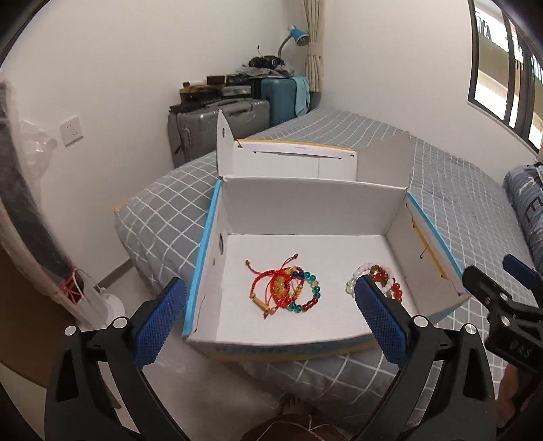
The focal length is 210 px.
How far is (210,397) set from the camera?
55.6 centimetres

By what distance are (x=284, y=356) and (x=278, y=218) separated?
227 mm

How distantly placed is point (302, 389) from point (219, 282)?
0.700ft

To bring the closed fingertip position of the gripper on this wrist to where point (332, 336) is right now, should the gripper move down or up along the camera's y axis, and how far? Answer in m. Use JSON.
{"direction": "down", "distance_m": 0.121}

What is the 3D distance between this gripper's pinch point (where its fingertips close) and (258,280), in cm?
19.0

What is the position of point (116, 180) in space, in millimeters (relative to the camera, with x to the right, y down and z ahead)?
(-656, -183, 701)

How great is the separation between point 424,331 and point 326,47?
4.961 feet

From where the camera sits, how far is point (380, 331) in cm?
7.5

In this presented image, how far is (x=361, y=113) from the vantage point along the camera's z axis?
1120 mm

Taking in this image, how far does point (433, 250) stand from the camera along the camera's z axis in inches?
9.93

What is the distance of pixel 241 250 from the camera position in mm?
354

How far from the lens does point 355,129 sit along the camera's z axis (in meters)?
0.972

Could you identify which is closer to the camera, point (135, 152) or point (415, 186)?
point (415, 186)

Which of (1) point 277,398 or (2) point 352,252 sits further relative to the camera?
(1) point 277,398

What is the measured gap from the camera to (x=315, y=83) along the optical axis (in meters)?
1.052

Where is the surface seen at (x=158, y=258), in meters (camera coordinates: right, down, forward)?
(-0.211, 0.067, 0.351)

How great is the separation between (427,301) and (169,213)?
519mm

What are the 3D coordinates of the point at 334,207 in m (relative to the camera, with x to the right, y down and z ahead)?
(0.110, -0.027, 0.349)

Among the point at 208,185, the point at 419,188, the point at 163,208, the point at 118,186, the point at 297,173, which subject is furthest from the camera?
the point at 118,186

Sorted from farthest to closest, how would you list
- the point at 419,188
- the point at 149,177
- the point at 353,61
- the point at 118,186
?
the point at 353,61, the point at 149,177, the point at 118,186, the point at 419,188

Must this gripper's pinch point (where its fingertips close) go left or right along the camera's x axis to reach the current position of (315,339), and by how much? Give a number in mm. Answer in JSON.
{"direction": "right", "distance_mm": 60}

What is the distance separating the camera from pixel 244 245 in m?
0.363

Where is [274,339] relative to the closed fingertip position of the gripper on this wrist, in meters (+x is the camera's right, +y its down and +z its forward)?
(0.005, 0.119, 0.115)

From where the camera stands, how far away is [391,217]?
36.8 centimetres

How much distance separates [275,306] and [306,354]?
3.81 inches

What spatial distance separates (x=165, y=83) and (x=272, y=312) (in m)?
0.948

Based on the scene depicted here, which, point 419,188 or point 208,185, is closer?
point 208,185
